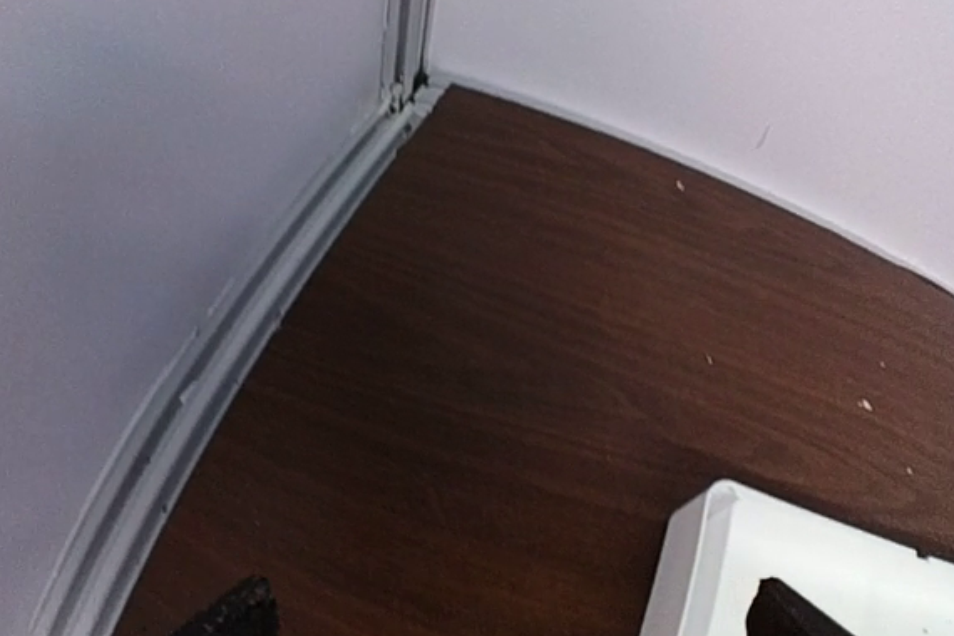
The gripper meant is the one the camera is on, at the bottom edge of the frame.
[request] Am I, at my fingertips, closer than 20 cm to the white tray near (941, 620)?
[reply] no
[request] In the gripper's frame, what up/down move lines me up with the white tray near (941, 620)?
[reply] 17.5 cm down
